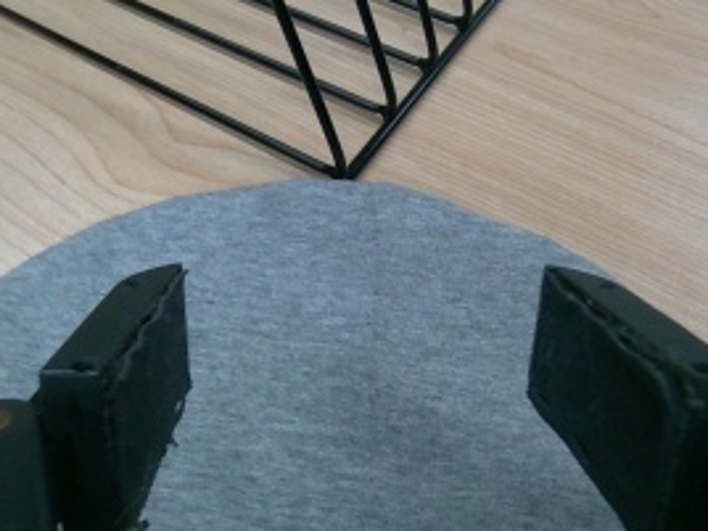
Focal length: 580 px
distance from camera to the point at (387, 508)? 127 mm
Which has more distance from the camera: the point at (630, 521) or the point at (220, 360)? The point at (220, 360)
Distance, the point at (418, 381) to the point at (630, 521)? 69 mm
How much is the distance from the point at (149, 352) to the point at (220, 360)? 68 mm
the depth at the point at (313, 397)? 139 mm
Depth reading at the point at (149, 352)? 76 mm
